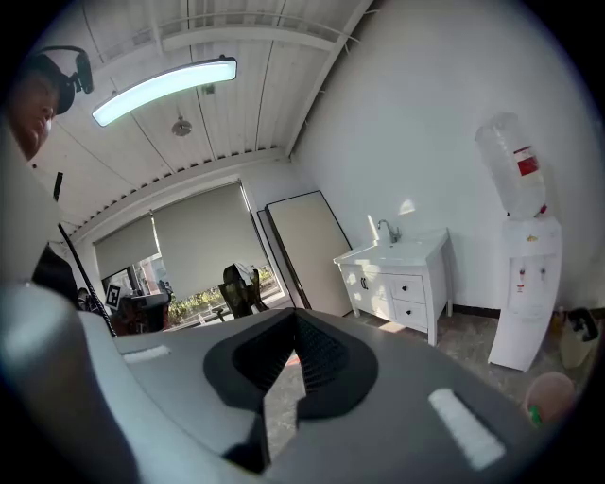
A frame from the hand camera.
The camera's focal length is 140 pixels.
1. Say how much deeper the spot at pixel (345, 309) sits than the drawers at pixel (410, 296). Roughly is fine. Spell it out.
ninety-one centimetres
2. What's the camera's distance to the spot at pixel (189, 201)? Roughly is fine. Spell it out.
two hundred fifteen centimetres
3. Estimate the camera's range to the spot at pixel (257, 158). Roughly is fine. Spell it out.
two hundred thirty-four centimetres
4. When you look at this photo, can you tell me which of the two, the spot at pixel (418, 215) or the spot at pixel (297, 135), is positioned farther away from the camera that took it?
the spot at pixel (297, 135)
5. Estimate the camera's range to the spot at pixel (296, 123). Roughly is fine. Spell it out.
one hundred seventy-nine centimetres
